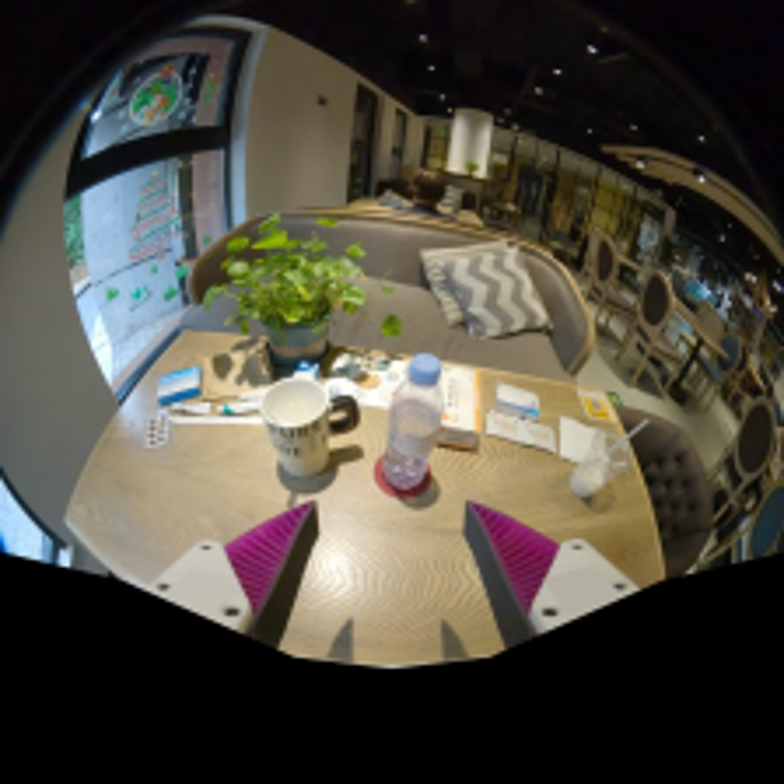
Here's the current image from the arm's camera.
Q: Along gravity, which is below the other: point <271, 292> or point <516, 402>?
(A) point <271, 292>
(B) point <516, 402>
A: B
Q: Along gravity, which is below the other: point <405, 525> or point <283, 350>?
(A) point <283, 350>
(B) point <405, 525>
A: B
